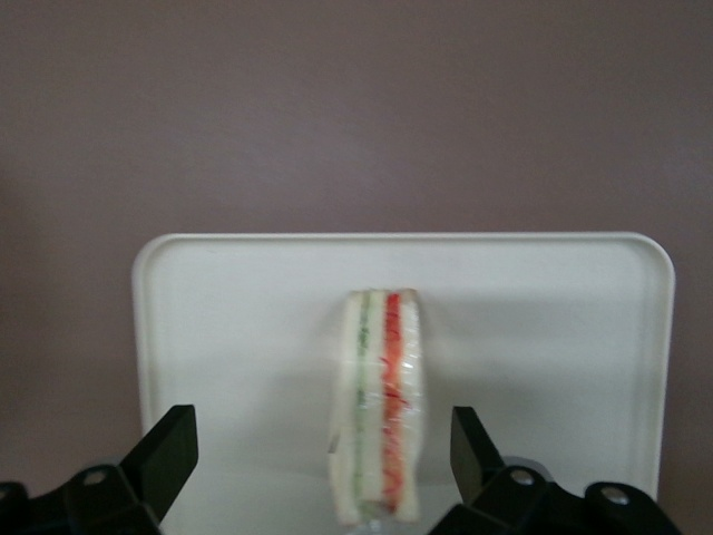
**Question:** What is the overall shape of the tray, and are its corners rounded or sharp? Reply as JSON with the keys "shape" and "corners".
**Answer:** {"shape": "rectangular", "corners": "rounded"}

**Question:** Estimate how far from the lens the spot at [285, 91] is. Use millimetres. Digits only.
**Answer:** 303

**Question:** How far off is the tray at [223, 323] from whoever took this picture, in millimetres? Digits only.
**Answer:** 322

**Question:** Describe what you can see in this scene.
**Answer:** A sandwich in clear wrapping, with green and red filling showing between slices of white bread, lies on a white tray. The tray rests on a plain brownish surface. Two black gripper fingers reach in from the bottom corners.

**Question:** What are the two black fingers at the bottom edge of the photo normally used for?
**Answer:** They are used for gripping and picking up objects.

